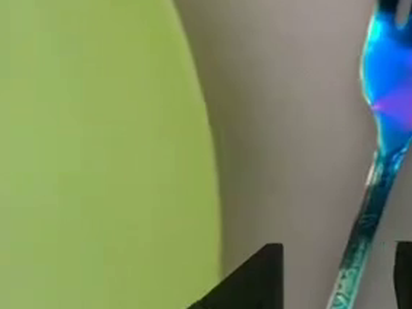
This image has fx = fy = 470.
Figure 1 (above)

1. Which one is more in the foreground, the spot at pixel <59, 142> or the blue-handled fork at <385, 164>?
blue-handled fork at <385, 164>
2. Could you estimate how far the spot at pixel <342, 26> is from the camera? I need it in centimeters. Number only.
9.9
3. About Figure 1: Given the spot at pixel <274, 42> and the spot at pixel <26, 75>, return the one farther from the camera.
spot at pixel <26, 75>
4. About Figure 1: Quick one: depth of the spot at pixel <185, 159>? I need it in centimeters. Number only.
11.8
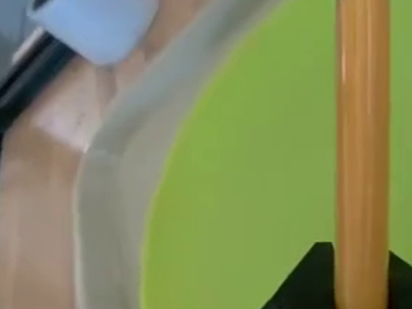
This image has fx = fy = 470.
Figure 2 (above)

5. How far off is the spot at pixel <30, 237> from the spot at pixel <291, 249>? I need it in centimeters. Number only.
27.2
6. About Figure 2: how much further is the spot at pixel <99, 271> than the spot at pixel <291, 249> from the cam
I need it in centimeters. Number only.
8.9
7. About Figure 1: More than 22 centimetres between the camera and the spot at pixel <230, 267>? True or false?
false
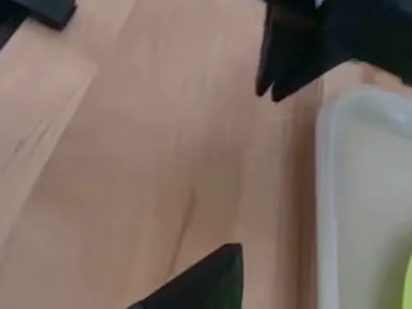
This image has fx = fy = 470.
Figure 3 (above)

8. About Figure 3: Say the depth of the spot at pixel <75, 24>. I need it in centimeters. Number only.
28.7
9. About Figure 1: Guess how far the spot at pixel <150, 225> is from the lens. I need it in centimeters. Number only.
12.7
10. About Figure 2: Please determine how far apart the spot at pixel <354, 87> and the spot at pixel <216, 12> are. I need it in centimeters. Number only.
26.3
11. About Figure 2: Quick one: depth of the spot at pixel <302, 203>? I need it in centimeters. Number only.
21.0
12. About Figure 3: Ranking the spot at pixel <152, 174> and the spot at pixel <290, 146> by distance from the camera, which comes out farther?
spot at pixel <290, 146>
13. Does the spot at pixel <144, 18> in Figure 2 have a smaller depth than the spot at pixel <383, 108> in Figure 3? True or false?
false
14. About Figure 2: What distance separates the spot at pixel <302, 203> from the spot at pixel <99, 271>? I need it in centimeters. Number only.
14.0
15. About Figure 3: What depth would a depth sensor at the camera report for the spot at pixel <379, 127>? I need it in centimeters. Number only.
32.8
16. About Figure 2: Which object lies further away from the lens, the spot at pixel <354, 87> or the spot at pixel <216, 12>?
spot at pixel <216, 12>
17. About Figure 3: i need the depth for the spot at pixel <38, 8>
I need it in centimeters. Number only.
27.6
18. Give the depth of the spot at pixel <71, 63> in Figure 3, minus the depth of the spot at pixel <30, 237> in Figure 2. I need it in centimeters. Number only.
-13.8
